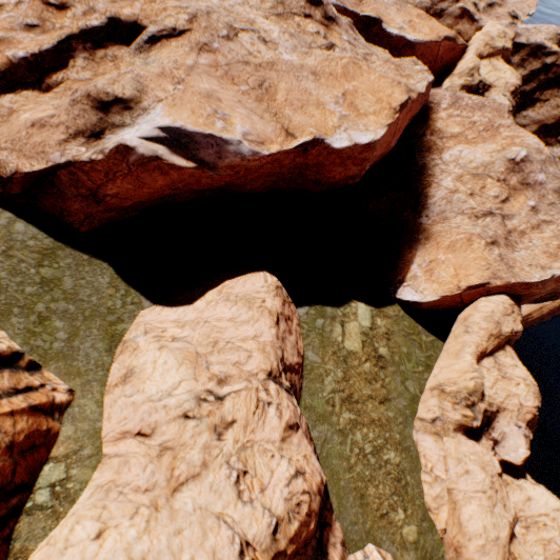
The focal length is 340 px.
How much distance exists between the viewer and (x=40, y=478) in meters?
11.8

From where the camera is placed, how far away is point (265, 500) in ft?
40.2

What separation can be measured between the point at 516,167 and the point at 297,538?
121 ft

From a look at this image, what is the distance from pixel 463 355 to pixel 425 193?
17053 millimetres

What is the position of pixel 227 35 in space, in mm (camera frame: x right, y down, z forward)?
(-3709, -17521, 25411)

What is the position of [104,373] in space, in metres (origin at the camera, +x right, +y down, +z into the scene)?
(-8.08, 4.35, 15.59)

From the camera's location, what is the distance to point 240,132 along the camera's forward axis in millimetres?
19874

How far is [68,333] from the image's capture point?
15888 mm

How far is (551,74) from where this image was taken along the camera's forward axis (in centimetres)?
5316

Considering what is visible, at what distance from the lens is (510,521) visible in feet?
58.8

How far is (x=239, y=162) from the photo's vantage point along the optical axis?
776 inches

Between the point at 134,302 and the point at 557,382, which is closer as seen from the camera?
the point at 134,302

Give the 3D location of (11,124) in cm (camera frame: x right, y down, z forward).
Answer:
(-1406, -806, 1856)

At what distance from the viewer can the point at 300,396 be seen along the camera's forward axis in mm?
19152

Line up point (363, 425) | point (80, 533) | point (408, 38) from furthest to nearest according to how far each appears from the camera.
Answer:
point (408, 38) > point (363, 425) > point (80, 533)

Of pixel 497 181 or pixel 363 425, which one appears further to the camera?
pixel 497 181

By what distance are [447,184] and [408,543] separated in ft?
100

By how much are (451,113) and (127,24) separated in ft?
112

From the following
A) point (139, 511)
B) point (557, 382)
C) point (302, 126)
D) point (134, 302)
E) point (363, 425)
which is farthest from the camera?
point (557, 382)

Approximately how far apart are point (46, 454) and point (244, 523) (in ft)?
25.4

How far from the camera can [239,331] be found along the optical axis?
17.2 metres

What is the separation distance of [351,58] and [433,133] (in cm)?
1632

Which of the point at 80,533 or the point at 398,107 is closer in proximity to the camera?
the point at 80,533
